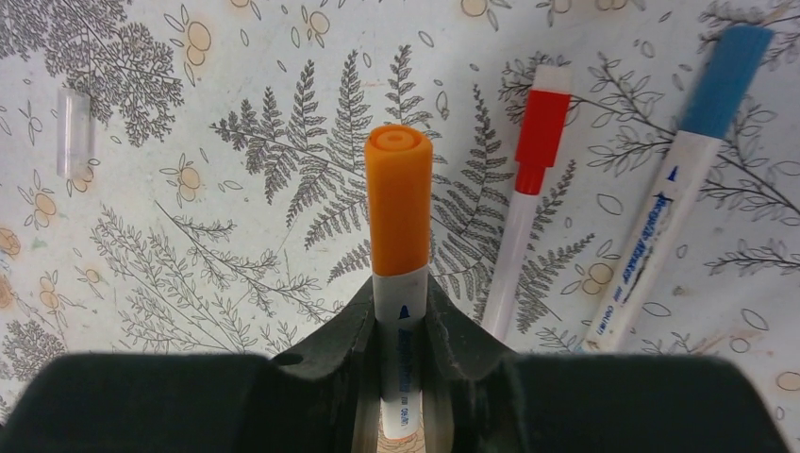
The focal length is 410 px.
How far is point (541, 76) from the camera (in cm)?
12.7
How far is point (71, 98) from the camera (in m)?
0.177
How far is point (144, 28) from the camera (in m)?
0.165
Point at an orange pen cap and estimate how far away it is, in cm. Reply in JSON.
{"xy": [398, 150], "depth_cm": 7.7}
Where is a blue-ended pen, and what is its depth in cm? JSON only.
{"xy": [734, 63], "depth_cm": 11.6}
